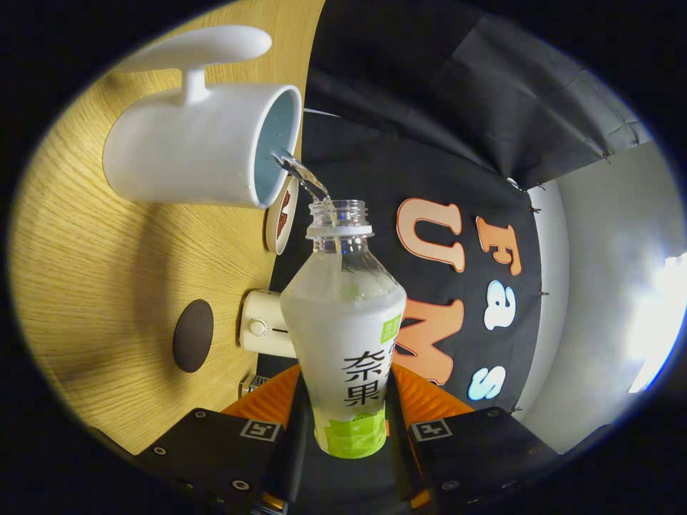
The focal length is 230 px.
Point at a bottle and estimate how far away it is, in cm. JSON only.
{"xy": [344, 297], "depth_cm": 8.3}
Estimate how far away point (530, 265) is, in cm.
82.3
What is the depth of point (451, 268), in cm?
70.6
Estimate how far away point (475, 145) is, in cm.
75.9
